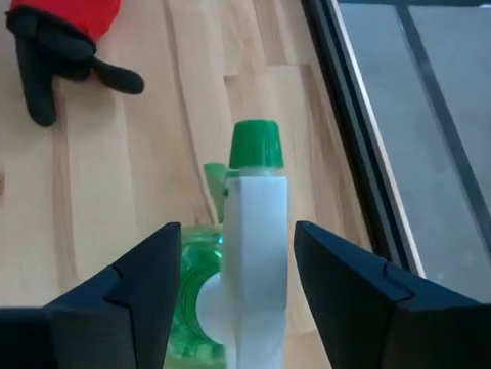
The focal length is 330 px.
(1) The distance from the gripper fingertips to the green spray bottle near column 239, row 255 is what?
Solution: Approx. 9 mm.
